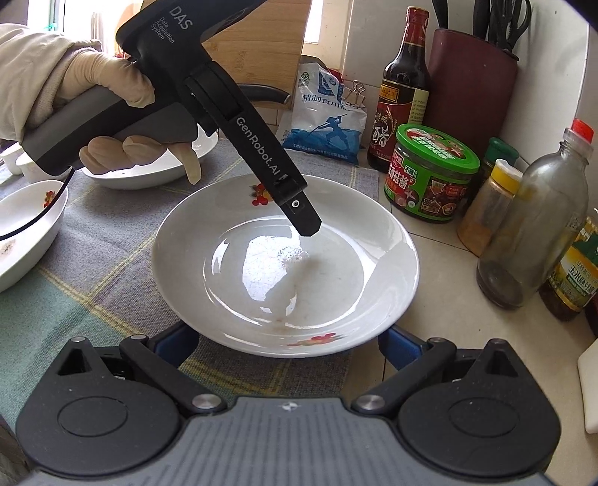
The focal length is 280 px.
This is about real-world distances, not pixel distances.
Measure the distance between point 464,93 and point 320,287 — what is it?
31.7 cm

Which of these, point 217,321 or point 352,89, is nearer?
point 217,321

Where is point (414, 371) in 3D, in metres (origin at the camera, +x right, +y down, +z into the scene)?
(0.036, 0.033, 0.069)

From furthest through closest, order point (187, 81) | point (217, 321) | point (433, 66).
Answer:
1. point (433, 66)
2. point (217, 321)
3. point (187, 81)

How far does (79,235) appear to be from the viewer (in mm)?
216

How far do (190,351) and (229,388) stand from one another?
37 mm

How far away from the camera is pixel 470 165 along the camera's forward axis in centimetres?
23.4

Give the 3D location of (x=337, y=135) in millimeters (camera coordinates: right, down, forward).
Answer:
(66, -163, 348)

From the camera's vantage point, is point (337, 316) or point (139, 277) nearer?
point (337, 316)

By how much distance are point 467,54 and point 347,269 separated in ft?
1.052

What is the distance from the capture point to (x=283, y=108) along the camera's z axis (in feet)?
1.287

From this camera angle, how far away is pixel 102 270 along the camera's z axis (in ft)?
0.620

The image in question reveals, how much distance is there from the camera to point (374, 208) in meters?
0.198

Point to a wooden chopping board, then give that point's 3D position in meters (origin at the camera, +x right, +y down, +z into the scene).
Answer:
(262, 45), at (-0.042, -0.337, 0.352)

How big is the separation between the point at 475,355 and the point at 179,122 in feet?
0.627

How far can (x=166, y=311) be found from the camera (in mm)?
170

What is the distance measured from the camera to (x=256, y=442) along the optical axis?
44 mm

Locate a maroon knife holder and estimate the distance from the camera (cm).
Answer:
[473,86], 24.6 cm

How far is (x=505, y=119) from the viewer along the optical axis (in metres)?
0.262
